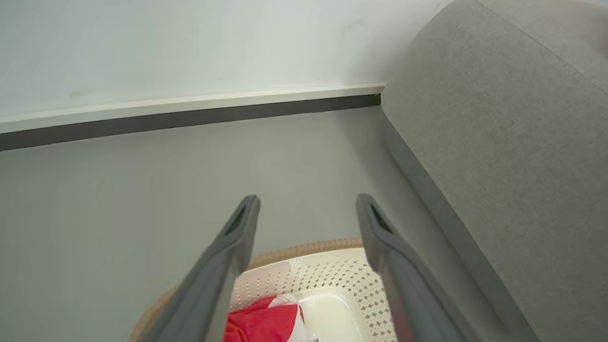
(1) For this image, determine the depth of point (525, 89). Use inches.
Solution: 11.2 inches
(2) depth from camera for point (420, 78)
Use inches.
Solution: 16.0 inches
(3) From where this photo was taken, how far away is point (204, 102)? Use inches.
Solution: 18.8 inches
(4) What's the z-distance of the white skirting board located at (184, 107) from the camera? Use inches.
Solution: 18.6 inches
